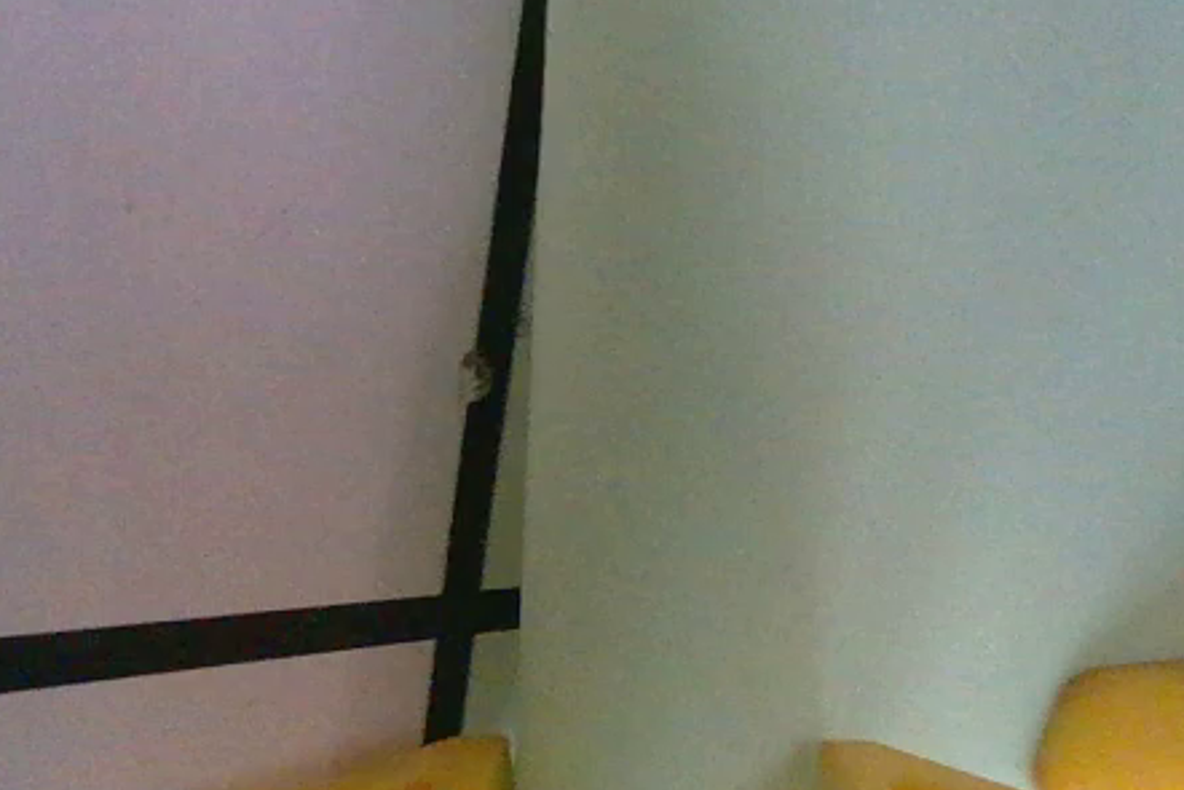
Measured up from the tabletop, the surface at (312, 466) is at 0.0 centimeters.
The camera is 7.6 centimeters above the tabletop.
